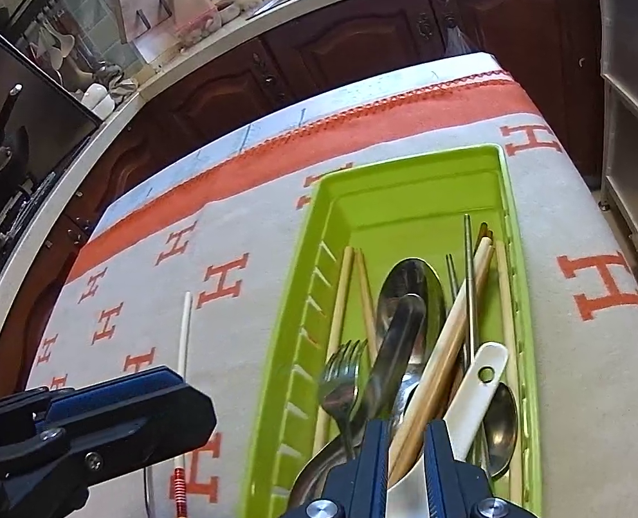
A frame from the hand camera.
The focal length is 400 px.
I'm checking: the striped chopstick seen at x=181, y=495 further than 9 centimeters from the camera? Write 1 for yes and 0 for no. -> 1
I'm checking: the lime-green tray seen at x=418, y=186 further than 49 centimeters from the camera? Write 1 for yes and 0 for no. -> 0
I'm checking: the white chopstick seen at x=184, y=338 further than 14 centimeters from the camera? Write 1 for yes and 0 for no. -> 1
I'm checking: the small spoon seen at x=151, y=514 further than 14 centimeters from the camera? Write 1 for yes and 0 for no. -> 1
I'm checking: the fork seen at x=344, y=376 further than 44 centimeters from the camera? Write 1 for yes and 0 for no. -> 0
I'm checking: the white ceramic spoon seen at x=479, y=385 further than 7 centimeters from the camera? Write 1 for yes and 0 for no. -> 1
